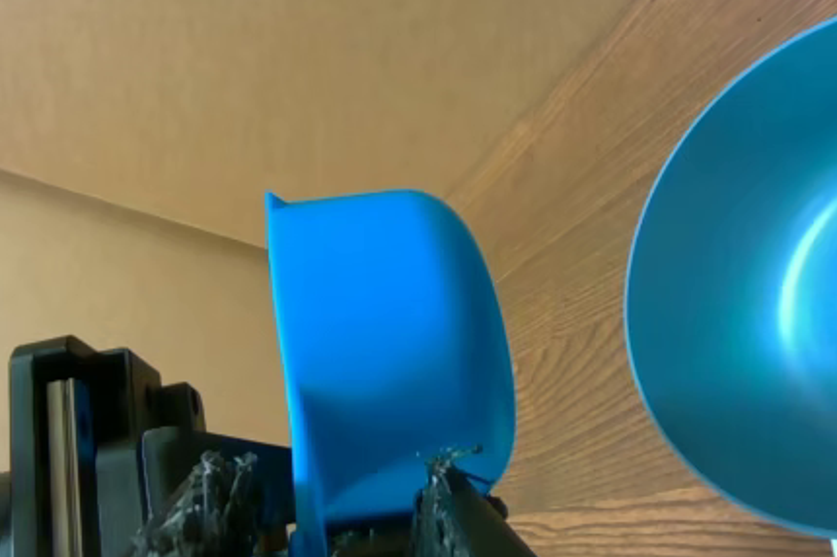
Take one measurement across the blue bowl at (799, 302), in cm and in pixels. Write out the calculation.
Actual span ≈ 16.5 cm
Edge pixels: (797, 37), (797, 528)
Span in the image = 528 - 37 = 491 px
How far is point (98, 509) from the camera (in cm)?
12.6
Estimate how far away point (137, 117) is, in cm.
68.9
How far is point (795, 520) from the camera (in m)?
0.185
